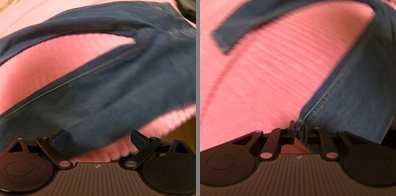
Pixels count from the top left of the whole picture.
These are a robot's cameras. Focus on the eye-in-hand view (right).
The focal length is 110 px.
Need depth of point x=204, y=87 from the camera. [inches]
approximately 7.3 in
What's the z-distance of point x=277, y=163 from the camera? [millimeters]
approximately 56 mm
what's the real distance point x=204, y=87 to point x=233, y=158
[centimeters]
approximately 22.5 cm
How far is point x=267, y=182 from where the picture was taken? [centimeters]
approximately 4.1 cm
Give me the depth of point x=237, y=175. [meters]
approximately 0.041 m
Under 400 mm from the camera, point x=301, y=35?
yes
